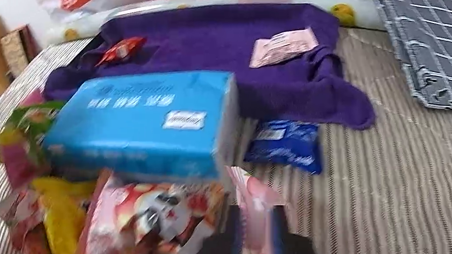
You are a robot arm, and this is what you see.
Would lifting the purple towel located at x=307, y=87 straight up in the picture leave it on the right side of the image?
Yes.

If a curtain were drawn across the photo starting from the left edge, would the purple towel located at x=307, y=87 be hidden before the centre is?
No.

After rotating the image 180 degrees, would the pink packet located at x=282, y=47 be shown lower than the blue tissue pack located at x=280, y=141?
Yes.

